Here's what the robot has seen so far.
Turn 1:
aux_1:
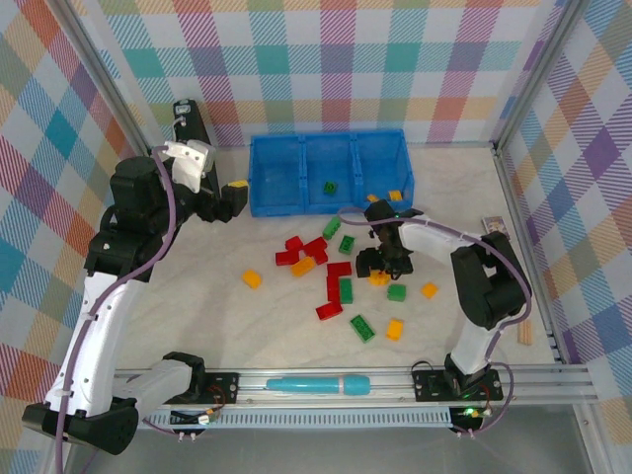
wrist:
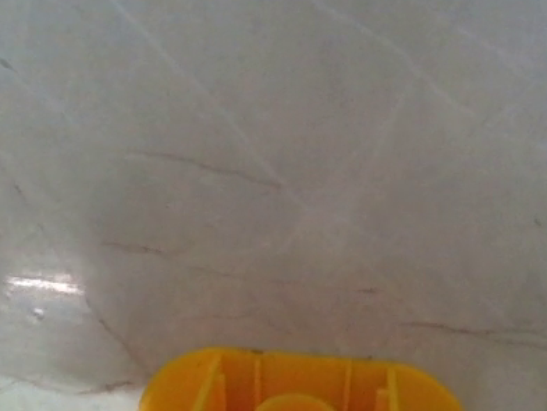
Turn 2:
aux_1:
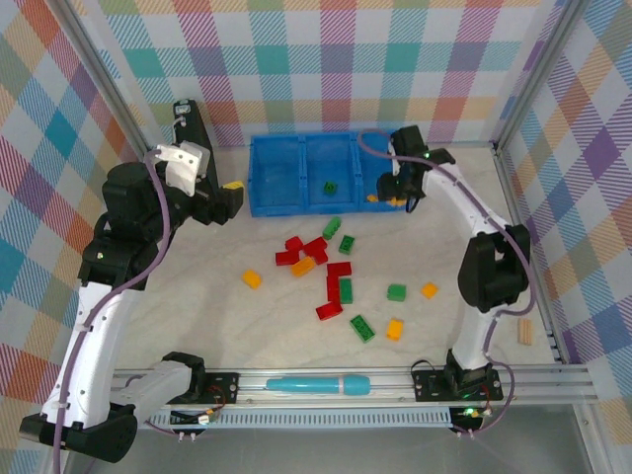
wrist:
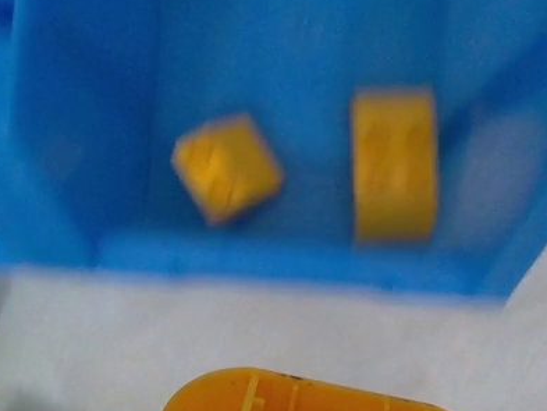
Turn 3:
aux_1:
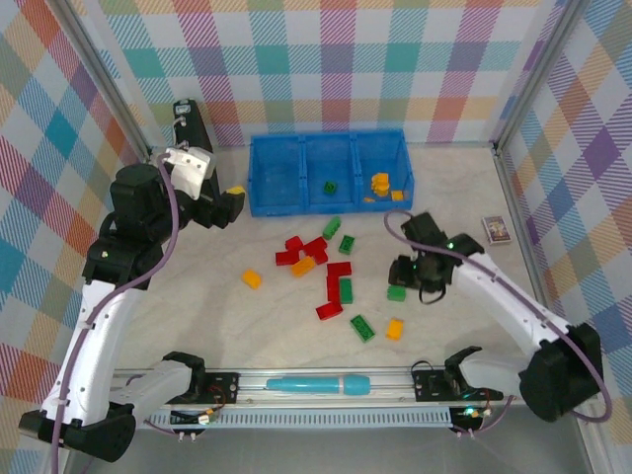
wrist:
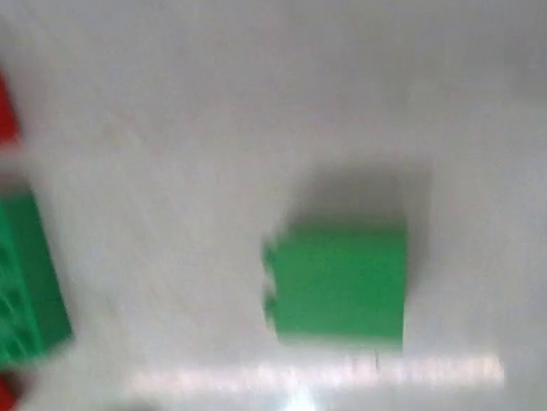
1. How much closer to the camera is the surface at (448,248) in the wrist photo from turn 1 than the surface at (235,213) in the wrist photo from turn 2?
5.2 inches.
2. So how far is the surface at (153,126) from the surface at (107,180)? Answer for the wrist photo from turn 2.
2.1 inches.
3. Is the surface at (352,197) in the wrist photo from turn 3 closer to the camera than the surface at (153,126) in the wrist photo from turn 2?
Yes.
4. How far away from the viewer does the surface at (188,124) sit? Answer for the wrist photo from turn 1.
3.4 inches.
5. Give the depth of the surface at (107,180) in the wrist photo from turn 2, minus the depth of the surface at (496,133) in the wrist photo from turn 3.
1.1 inches.
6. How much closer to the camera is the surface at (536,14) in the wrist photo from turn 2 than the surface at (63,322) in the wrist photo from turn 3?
2.6 inches.
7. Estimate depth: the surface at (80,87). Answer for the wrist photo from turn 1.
3.4 inches.
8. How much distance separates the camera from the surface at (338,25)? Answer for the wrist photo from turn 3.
7.0 inches.
